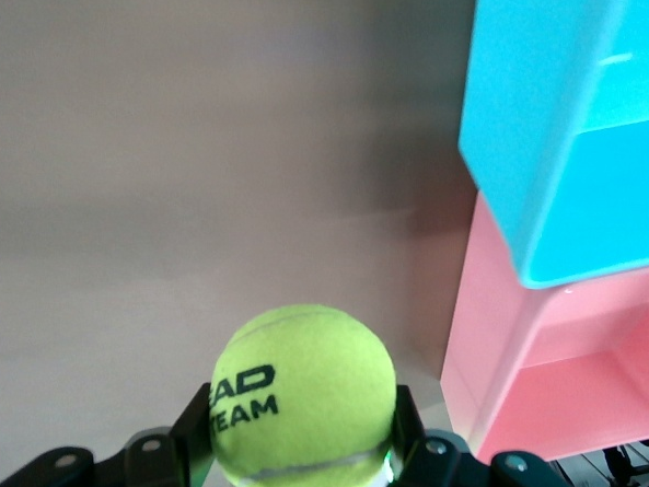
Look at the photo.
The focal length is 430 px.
Looking from the camera, how much further away is the point at <466, 413> than the point at <96, 153> (mm)?
around 152 mm
Looking from the camera, how much further away is the point at <426, 210> than the point at <33, 477> (mm)?
around 166 mm
Looking from the camera, how much further away is the point at <450, 310> than the point at <270, 119> (mm)?
around 147 mm
Please tell me the depth of the point at <217, 217> as seen from the camera. Measure in mm.
around 241 mm
So how far is the point at <96, 153> from the point at <450, 310> (mm)?
around 278 mm
Not the pixel distance, the real one: how far is the point at <426, 210> from the point at <217, 217> (mm)?
around 127 mm
